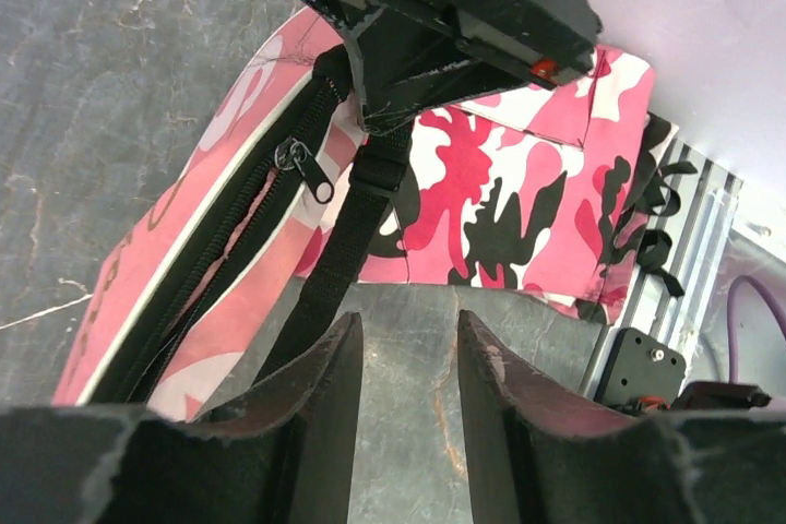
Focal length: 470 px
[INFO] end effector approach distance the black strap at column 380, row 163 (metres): 0.082
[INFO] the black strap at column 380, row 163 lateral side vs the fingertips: left
